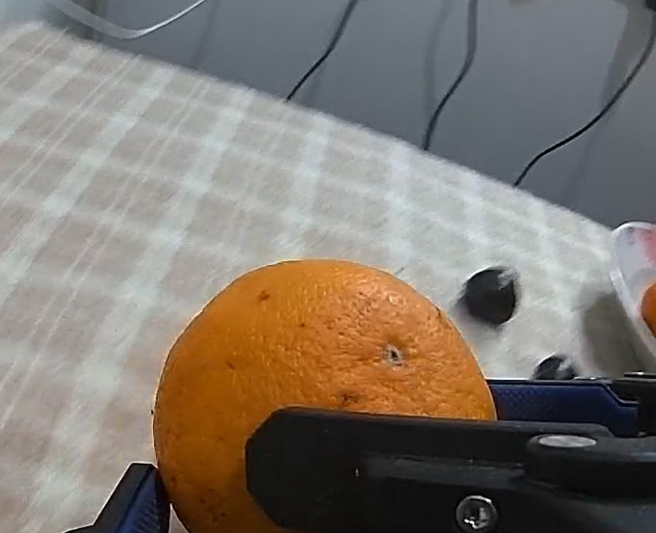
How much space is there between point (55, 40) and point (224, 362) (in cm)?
30.6

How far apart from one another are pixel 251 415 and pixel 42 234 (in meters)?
0.147

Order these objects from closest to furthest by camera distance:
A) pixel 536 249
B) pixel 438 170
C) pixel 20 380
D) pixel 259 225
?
1. pixel 20 380
2. pixel 259 225
3. pixel 536 249
4. pixel 438 170

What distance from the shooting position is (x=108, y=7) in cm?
48.3

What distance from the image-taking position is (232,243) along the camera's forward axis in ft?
0.778

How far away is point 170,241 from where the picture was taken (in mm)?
225

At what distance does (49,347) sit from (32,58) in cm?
20.9

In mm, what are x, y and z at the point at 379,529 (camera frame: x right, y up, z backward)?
(7, -35, -74)

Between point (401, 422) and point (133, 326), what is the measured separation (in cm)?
13.3

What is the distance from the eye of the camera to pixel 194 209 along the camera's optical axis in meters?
0.245

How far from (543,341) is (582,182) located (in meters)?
0.368

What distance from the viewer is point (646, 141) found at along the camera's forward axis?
533 mm

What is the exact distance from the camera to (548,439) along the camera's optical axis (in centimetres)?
6.7

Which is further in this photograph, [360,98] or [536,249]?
[360,98]

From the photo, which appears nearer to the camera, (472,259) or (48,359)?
(48,359)

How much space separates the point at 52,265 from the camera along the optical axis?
0.640 ft

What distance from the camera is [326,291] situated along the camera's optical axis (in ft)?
0.362

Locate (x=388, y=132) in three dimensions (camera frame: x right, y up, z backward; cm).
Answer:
(5.8, 12.9, -55.7)

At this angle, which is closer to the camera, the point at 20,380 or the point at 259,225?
the point at 20,380

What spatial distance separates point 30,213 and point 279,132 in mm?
148

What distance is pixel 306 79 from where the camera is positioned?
0.528 meters

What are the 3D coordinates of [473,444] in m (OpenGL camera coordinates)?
(0.019, -0.023, -0.073)

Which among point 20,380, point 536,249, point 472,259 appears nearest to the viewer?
point 20,380
